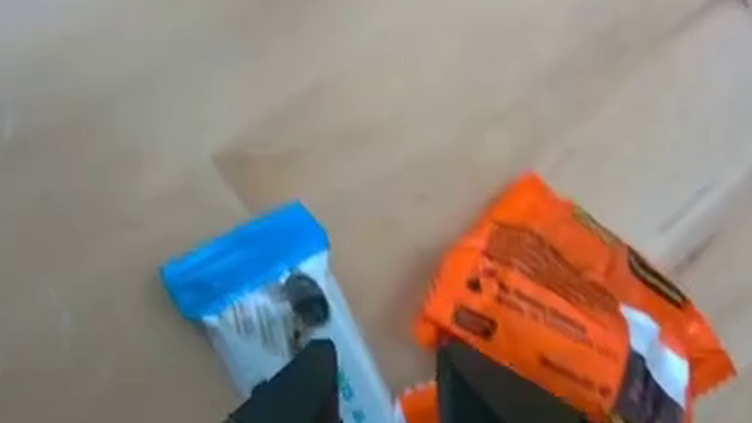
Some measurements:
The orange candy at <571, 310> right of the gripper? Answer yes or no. Yes
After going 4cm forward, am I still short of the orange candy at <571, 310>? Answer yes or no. No
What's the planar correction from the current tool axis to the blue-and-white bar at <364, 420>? 0.4cm left / 2.1cm down
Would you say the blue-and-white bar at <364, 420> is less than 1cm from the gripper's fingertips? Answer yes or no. No
